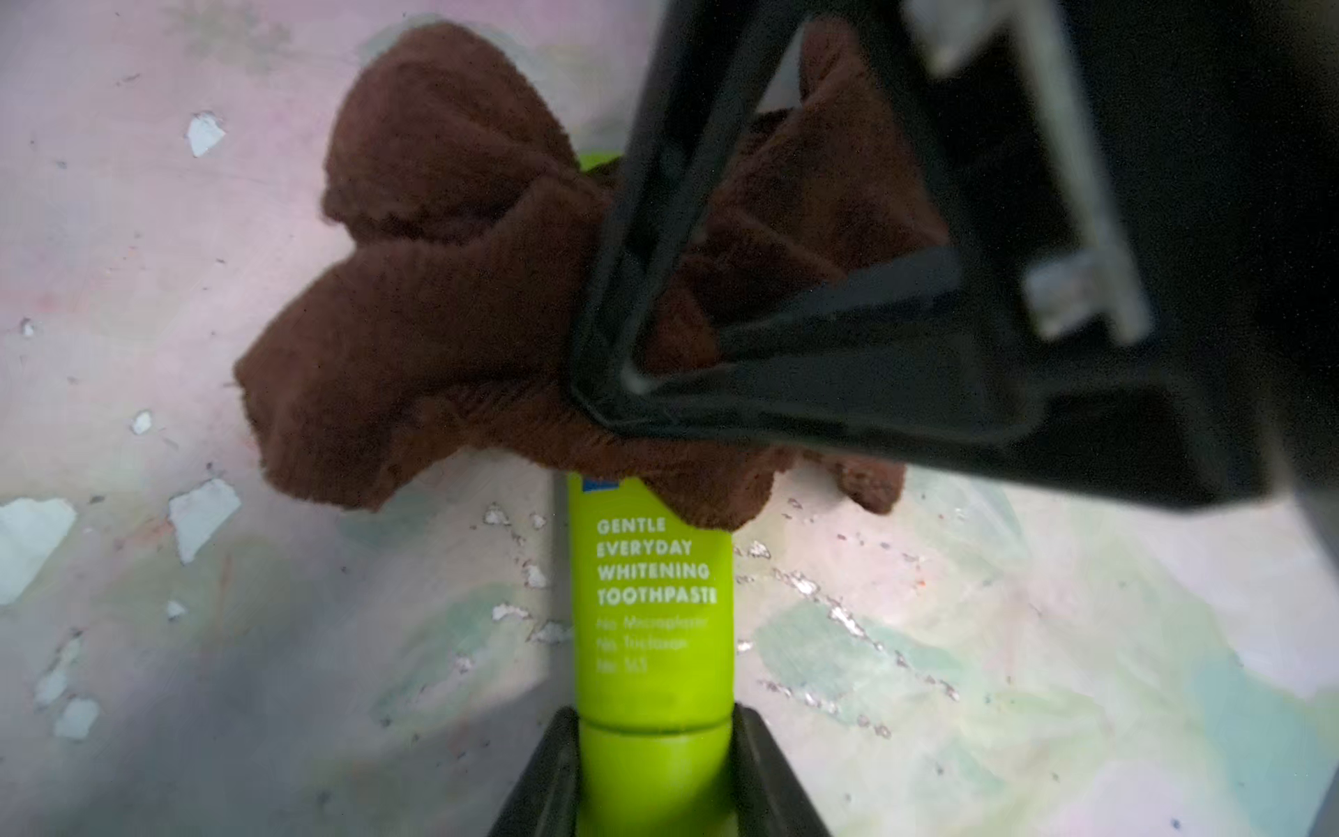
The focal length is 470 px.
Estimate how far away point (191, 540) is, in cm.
10.0
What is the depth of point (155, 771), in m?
0.09
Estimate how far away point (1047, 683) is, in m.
0.11
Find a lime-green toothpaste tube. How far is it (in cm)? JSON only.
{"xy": [653, 588], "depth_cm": 8.3}
